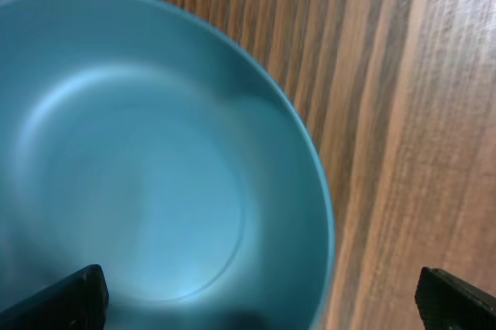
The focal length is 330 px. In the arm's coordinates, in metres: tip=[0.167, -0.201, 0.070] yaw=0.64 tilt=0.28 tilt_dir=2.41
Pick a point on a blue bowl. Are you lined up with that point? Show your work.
Blue bowl: at (136, 163)
Going straight down, the gripper lands at: (278, 209)
Offset right in the picture ≈ -0.079 m
Offset up in the picture ≈ 0.021 m
Picture right, in the arm's axes = (cos(yaw), sin(yaw)) = (cos(0.64), sin(0.64)) = (0.802, 0.597)
Picture up, in the arm's axes = (-sin(yaw), cos(yaw)) = (-0.597, 0.802)
Move = offset right × picture right + offset up × picture up = -0.079 × (0.802, 0.597) + 0.021 × (-0.597, 0.802) = (-0.076, -0.030) m
New position = tip + move = (0.167, -0.201) + (-0.076, -0.030) = (0.091, -0.231) m
Distance to move = √((-0.076)² + (-0.030)²) = 0.082 m
Lined up (within 0.02 m)? 0.082 ≥ 0.02, so no
